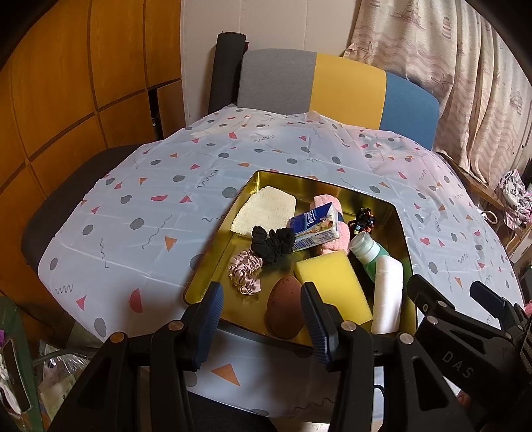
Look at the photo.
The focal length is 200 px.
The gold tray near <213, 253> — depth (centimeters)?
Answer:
Estimated at 26.2 cm.
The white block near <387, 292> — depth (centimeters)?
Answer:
Estimated at 20.4 cm.
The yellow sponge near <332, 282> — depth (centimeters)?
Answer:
Estimated at 23.1 cm.
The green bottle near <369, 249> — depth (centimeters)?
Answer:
Estimated at 25.4 cm.
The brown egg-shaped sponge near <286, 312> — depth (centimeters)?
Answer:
Estimated at 21.0 cm.
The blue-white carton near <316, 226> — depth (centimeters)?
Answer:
Estimated at 27.1 cm.
